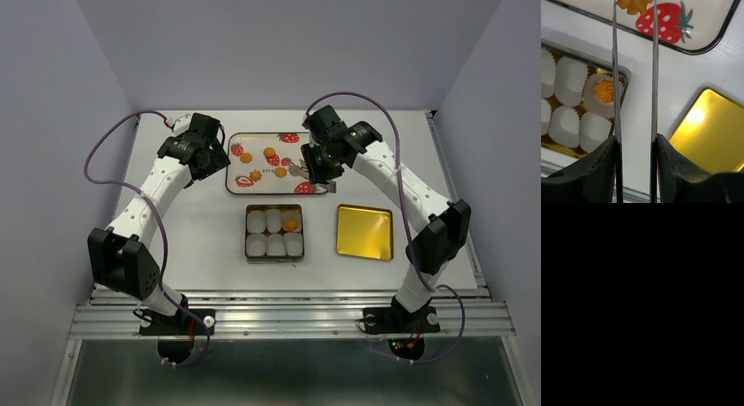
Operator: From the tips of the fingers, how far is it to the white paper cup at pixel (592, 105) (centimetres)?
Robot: 19.2
